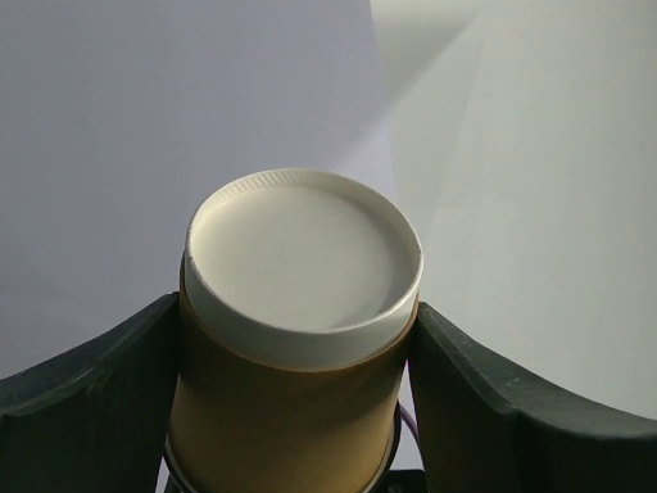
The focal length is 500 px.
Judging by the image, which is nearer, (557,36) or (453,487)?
(453,487)

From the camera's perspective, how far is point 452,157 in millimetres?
894

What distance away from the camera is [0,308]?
2.205ft

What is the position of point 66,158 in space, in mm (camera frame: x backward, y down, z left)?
(-699, -125, 372)

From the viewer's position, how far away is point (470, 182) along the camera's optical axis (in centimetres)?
90.4

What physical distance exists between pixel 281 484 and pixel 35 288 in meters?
0.668

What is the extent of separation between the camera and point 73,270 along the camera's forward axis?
0.697 m

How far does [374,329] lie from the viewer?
0.382ft

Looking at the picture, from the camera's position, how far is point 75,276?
0.697 meters

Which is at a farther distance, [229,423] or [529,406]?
[229,423]

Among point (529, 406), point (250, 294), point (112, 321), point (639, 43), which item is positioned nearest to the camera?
point (529, 406)

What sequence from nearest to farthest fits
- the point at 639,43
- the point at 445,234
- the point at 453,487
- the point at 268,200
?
the point at 453,487 < the point at 268,200 < the point at 445,234 < the point at 639,43

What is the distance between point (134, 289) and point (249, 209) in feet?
2.093

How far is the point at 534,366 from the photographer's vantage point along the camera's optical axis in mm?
947

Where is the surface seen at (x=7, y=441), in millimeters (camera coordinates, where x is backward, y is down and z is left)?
(-60, 24, 39)

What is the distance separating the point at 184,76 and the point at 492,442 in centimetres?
76.4

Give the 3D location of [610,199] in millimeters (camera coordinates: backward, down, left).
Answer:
(-970, -90, -541)

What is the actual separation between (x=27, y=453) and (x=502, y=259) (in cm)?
93.1

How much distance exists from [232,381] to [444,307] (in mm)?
814

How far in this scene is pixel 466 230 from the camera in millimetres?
906

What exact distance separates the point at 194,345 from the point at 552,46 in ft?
3.286

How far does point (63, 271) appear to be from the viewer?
2.276 feet

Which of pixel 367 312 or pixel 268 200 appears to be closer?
pixel 367 312
